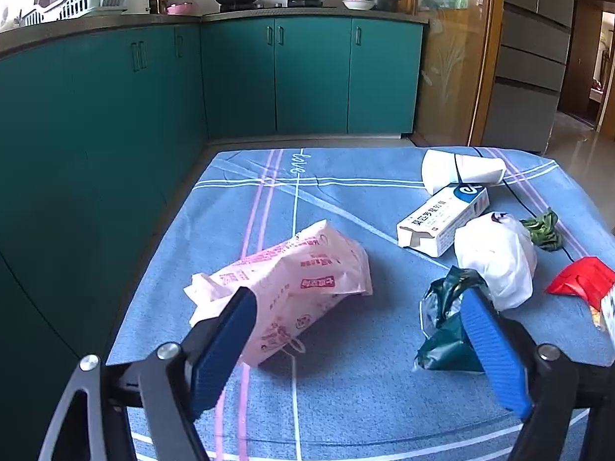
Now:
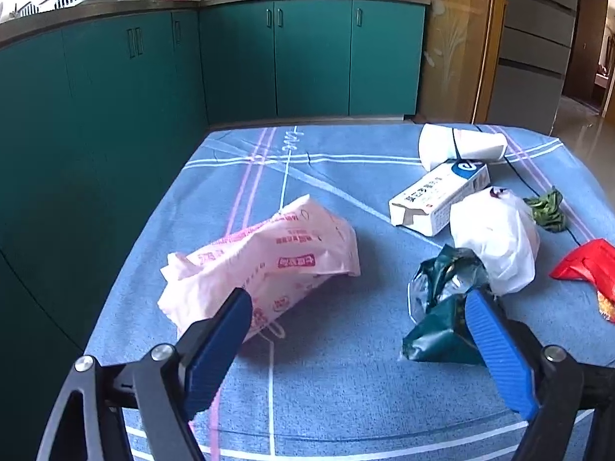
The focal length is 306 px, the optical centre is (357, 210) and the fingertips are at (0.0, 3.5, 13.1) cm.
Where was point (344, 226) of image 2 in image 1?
[358, 249]
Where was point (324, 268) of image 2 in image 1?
[342, 288]
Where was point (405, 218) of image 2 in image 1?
[412, 240]
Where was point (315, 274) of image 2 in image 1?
[334, 294]
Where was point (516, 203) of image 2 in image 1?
[515, 227]
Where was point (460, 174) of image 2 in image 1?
[462, 198]
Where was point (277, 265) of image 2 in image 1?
[300, 286]
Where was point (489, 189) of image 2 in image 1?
[491, 214]
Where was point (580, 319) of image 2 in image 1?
[575, 331]
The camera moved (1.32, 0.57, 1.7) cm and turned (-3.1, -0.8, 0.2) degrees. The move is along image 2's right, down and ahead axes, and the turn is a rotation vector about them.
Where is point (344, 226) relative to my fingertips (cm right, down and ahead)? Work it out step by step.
Same point in image 1: (358, 249)
Lens distortion: small
Without the rotation = (358, 249) rotated by (3.1, 0.8, -0.2) degrees = (362, 232)
Parallax in x = 362 − 344 = 18 px
Pixels from centre = 362 − 357 = 5 px
Depth = (focal length × move right − pixels from centre × move ahead) / parallax = (306 × 1.32 − 5 × 1.7) / 18 = (403.92 − 8.5) / 18 = 395.42 / 18 = 22.0 cm
Right of the camera = (x − centre x) × depth / focal length = (344 − 357) × 22.0 / 306 = -0.9 cm
Down from the camera = (y − centre y) × depth / focal length = (226 − 210) × 22.0 / 306 = 1.2 cm
Offset = (right, down, depth) − fingertips = (-0.9, 1.2, 22.0) − (0.0, 3.5, 13.1) = (-0.9, -2.3, 8.9) cm
Between the fingers? no
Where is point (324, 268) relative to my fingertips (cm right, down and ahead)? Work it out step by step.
Same point in image 1: (342, 288)
Lens distortion: small
Without the rotation = (342, 288) rotated by (3.1, 0.8, -0.2) degrees = (347, 271)
Parallax in x = 347 − 324 = 23 px
Pixels from centre = 347 − 357 = -10 px
Depth = (focal length × move right − pixels from centre × move ahead) / parallax = (306 × 1.32 − (-10) × 1.7) / 23 = (403.92 − (-17)) / 23 = 420.92 / 23 = 18.3 cm
Right of the camera = (x − centre x) × depth / focal length = (324 − 357) × 18.3 / 306 = -2.0 cm
Down from the camera = (y − centre y) × depth / focal length = (268 − 210) × 18.3 / 306 = 3.5 cm
Offset = (right, down, depth) − fingertips = (-2.0, 3.5, 18.3) − (0.0, 3.5, 13.1) = (-2.0, 0.0, 5.2) cm
Between the fingers? no
